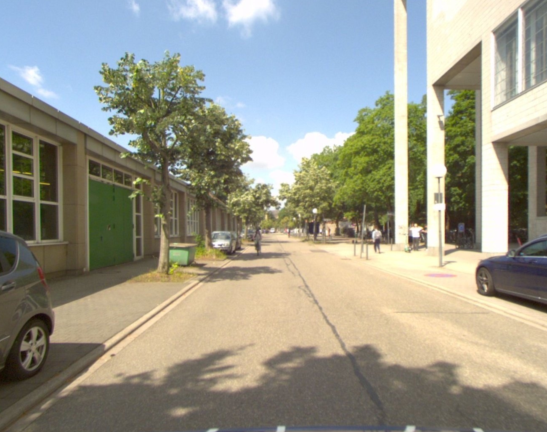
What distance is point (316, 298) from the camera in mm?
9156

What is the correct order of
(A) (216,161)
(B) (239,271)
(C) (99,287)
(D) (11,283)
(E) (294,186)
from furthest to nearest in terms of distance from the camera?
(E) (294,186)
(A) (216,161)
(B) (239,271)
(C) (99,287)
(D) (11,283)

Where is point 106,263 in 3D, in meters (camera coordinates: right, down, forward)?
(-6.72, 1.95, 15.54)

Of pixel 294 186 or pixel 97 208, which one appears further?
pixel 294 186

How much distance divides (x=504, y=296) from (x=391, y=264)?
9.69 m

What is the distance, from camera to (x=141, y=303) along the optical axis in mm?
8489

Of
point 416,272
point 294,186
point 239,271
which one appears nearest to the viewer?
point 416,272

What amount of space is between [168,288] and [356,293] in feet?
16.8

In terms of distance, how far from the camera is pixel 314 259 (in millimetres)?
20982

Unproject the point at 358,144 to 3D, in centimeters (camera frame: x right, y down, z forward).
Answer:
(778, -645, 3519)

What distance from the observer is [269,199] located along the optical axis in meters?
44.5

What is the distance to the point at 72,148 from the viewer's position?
12.3 metres

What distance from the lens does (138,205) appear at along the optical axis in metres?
20.1

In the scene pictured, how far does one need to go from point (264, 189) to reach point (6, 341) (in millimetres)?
42576

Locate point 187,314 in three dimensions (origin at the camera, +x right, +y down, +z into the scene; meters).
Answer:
(-1.72, 1.98, 7.65)

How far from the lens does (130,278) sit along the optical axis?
12.6 metres

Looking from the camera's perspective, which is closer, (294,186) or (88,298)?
(88,298)

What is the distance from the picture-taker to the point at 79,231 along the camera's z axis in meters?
12.4

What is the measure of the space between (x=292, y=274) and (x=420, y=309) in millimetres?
6650

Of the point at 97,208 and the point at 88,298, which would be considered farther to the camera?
the point at 97,208

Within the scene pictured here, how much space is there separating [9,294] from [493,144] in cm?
1555

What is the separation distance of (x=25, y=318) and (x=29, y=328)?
4.4 inches

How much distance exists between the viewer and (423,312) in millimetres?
7529
